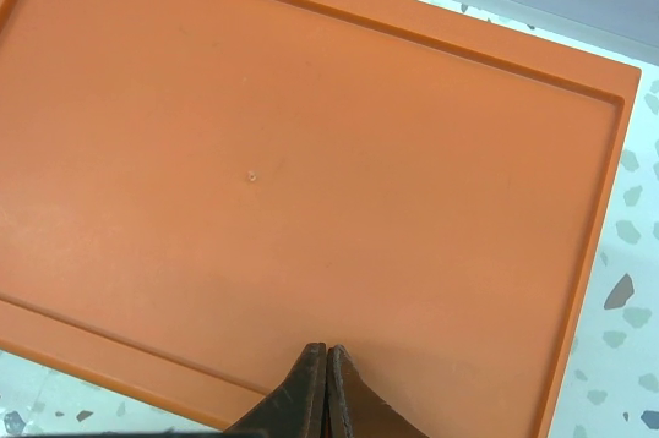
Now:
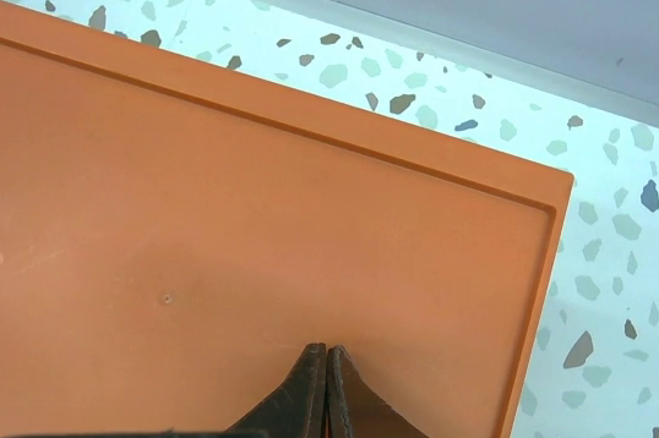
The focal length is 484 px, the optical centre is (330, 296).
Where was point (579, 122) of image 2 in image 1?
hidden
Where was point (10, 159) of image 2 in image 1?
[104, 48]
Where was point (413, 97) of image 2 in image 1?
hidden
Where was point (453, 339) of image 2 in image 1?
[526, 218]
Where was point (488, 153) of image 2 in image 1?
[558, 47]
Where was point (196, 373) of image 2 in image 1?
[281, 244]
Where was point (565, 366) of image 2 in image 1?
[605, 307]
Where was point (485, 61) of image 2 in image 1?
[529, 16]
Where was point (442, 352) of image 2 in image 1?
[516, 230]
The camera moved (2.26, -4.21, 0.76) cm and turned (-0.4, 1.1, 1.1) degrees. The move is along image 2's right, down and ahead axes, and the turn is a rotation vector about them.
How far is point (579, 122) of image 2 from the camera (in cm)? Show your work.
Same point in image 1: hidden, so can't triangulate
Depth ≈ 32.5 cm
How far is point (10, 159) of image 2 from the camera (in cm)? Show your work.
Same point in image 1: (104, 48)
Lens distortion: small
Without the rotation = (104, 48) rotated by (0.4, -1.1, -1.1) degrees = (87, 46)
Disparity in y = 46 − 159 = -113 px
Pixels from centre = 46 − 296 = -250 px
Depth = (focal length × move down − pixels from centre × move ahead) ÷ disparity = (484 × (-4.21) − (-250) × 0.76) ÷ (-113) = (-2037.64 − (-190)) ÷ (-113) = -1847.64 ÷ (-113) = 16.4 cm
